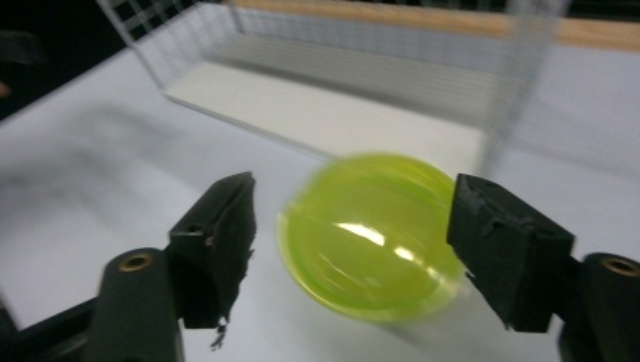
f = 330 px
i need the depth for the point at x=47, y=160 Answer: roughly 39.9 centimetres
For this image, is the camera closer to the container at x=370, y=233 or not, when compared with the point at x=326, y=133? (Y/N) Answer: Y
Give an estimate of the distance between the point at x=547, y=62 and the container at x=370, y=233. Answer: roughly 28.7 centimetres
